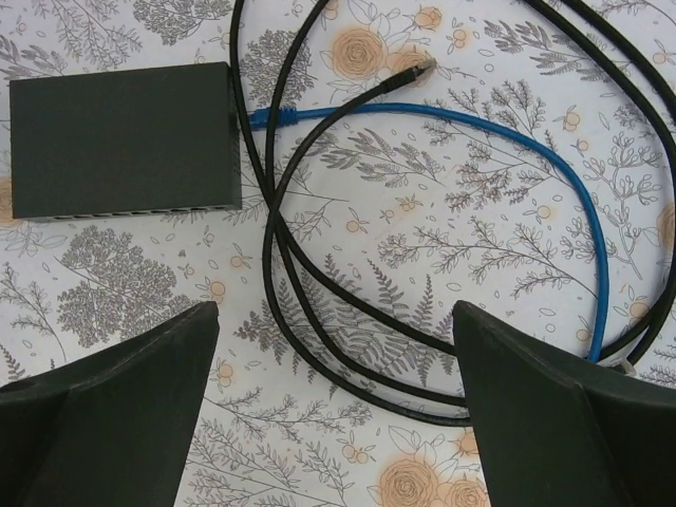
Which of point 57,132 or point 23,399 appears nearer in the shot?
point 23,399

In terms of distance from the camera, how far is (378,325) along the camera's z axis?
0.966ft

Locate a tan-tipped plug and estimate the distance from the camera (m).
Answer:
(417, 72), 0.284 m

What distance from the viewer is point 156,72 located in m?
0.284

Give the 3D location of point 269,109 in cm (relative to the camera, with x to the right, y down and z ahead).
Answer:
(-4.9, -10.5, 29.3)

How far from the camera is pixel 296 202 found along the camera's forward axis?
0.301 m

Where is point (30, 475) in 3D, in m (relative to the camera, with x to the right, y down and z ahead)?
(-0.047, 0.033, 0.062)

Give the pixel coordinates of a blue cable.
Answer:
(511, 133)

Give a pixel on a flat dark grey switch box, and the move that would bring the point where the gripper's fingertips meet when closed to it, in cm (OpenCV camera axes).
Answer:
[123, 137], offset (-14.7, -10.2, 13.5)

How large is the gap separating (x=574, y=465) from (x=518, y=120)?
272 mm

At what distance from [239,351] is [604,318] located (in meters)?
0.253

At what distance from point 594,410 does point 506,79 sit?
28.5cm

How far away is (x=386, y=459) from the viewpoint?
0.291 metres

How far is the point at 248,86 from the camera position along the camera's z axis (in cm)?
30.6

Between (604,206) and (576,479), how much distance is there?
0.886 ft

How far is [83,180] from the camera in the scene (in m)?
0.285

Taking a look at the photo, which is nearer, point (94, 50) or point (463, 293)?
point (463, 293)

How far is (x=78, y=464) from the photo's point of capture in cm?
7.0

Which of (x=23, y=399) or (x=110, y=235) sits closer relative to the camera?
(x=23, y=399)

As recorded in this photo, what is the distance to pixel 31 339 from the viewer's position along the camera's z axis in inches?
12.21
